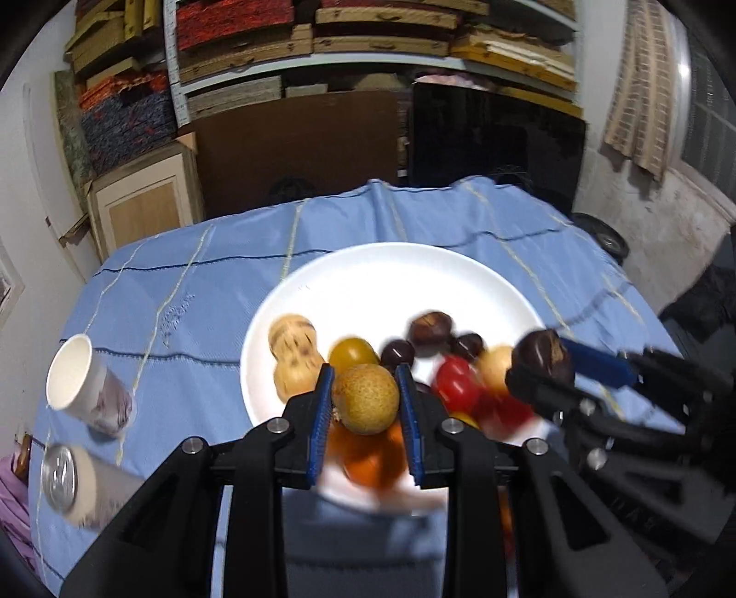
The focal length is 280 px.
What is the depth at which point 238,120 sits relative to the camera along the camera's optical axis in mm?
850

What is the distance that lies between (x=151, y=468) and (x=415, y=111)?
1.177 metres

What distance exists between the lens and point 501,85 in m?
0.932

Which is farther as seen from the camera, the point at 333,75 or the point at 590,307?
the point at 333,75

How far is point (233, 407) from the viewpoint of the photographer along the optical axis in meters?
0.209

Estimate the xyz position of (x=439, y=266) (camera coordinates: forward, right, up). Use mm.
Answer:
(291, 80, 39)

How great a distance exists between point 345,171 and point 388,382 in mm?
1122

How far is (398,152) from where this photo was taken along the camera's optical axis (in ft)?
3.450

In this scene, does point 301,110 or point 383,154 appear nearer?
point 301,110

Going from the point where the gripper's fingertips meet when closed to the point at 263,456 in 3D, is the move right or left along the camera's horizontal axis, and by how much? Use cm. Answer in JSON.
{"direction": "left", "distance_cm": 2.7}

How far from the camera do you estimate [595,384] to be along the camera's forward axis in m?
0.203

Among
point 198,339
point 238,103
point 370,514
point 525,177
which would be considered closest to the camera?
point 370,514

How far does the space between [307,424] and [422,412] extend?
0.037m

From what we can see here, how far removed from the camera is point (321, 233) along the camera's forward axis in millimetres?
385

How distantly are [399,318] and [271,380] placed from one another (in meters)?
0.130

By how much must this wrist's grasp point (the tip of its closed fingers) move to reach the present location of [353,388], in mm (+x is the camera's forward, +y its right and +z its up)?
(-28, -3, 3)

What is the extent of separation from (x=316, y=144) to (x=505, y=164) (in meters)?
0.814

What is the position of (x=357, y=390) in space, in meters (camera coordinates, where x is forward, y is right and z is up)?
(0.101, -0.002, -0.032)

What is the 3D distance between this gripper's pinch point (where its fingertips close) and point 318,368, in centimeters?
7.0

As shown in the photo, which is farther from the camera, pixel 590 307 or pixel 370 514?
pixel 590 307

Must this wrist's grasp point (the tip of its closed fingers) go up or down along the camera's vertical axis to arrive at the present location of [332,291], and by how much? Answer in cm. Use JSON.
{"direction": "up", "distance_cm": 4.7}

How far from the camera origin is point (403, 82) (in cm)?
92.2

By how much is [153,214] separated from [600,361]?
1355 millimetres

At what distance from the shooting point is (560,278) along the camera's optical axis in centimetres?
31.0

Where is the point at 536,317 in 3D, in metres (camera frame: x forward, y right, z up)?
(0.225, 0.158, -0.013)

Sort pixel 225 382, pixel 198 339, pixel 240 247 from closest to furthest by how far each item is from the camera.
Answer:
pixel 225 382, pixel 198 339, pixel 240 247

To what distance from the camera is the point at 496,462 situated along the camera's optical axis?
6.6 centimetres
